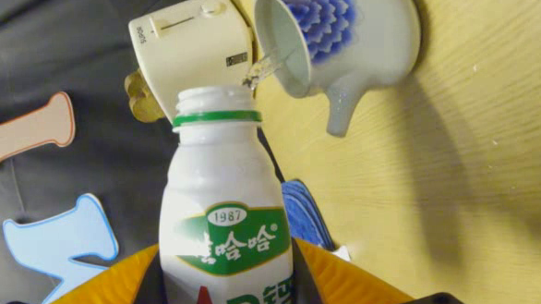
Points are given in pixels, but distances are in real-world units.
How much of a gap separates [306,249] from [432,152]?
9.6 cm

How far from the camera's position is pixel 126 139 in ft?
1.818

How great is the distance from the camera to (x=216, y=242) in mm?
96

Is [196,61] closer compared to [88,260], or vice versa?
[196,61]

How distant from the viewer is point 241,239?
0.099 metres

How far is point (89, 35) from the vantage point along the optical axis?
0.549 m

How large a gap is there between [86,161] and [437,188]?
60.8 centimetres

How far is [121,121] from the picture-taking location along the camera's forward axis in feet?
1.836

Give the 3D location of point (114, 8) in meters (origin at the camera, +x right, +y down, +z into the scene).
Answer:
(-0.354, -0.373, 0.536)

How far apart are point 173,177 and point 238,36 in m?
0.304

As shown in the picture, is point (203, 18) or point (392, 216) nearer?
point (392, 216)

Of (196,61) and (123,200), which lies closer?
(196,61)

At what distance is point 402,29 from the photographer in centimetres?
10.4

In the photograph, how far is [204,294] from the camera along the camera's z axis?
9.5 centimetres

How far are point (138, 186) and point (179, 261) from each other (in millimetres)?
495

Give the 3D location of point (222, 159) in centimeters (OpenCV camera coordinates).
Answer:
(-1.7, 0.3, 10.5)

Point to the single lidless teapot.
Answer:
(337, 31)

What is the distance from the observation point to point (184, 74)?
363 millimetres
